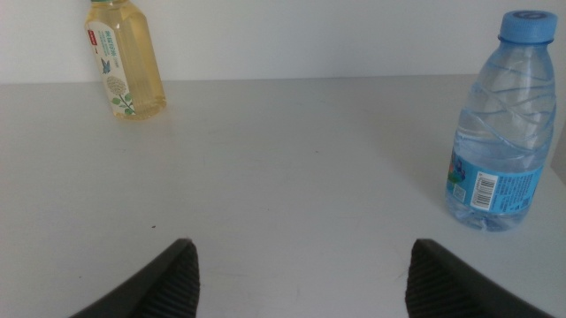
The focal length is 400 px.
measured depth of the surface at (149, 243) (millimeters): 341
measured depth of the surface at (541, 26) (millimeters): 247
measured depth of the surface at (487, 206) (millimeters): 310
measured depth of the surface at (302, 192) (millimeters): 388
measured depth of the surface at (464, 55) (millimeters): 581
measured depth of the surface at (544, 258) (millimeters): 306
